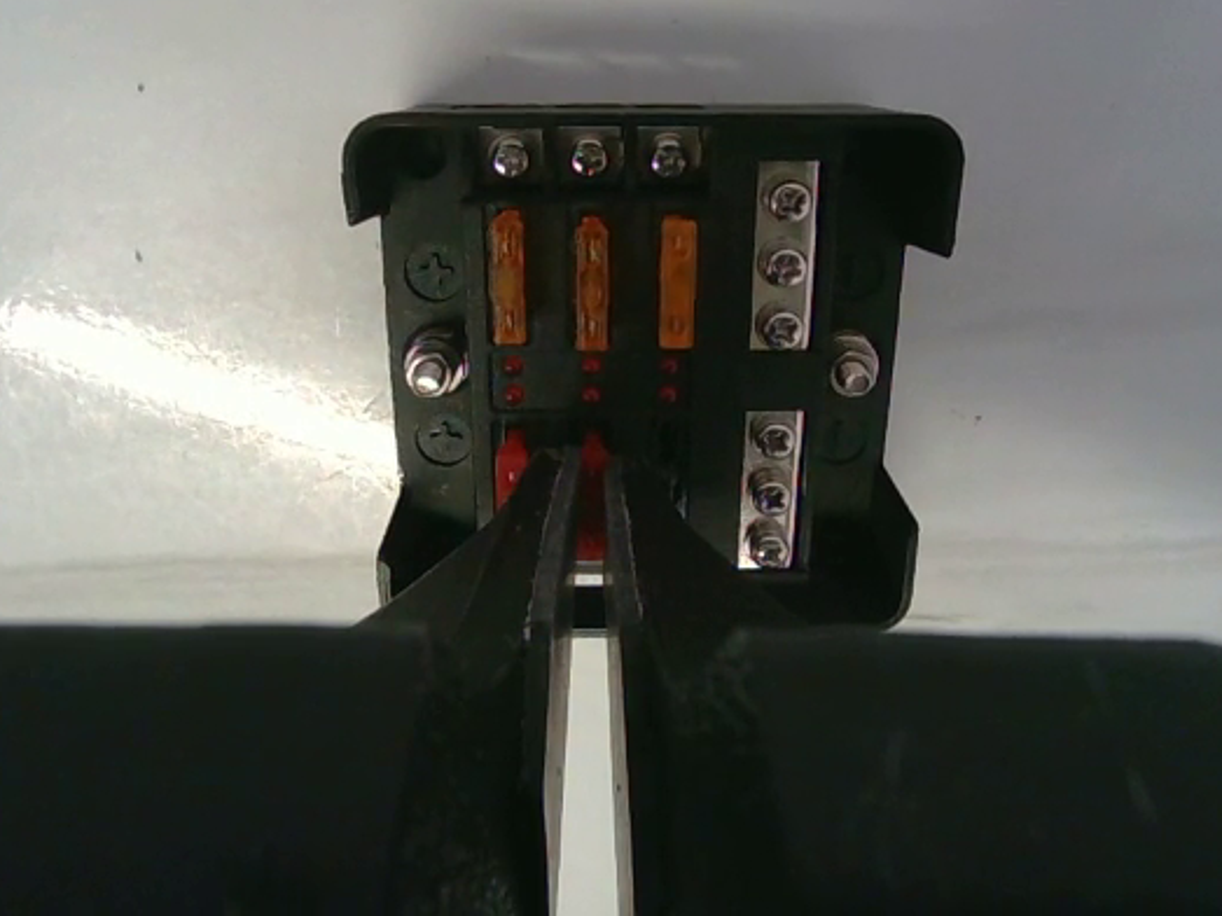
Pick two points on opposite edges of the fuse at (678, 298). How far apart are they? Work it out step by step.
Actual size ≈ 1.9 cm
Edges: (678, 218), (678, 349)
Size in the image = 349 - 218 = 131 px
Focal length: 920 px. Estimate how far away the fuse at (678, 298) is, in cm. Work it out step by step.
Distance = focal length × actual size / size in the image = 920 × 1.9 / 131 = 13.3 cm
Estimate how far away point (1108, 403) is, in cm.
17.6
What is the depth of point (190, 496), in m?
0.179
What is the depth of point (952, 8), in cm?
15.0
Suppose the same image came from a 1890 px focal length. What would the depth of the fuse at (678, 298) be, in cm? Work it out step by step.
Distance = focal length × actual size / size in the image = 1890 × 1.9 / 131 = 27.4 cm
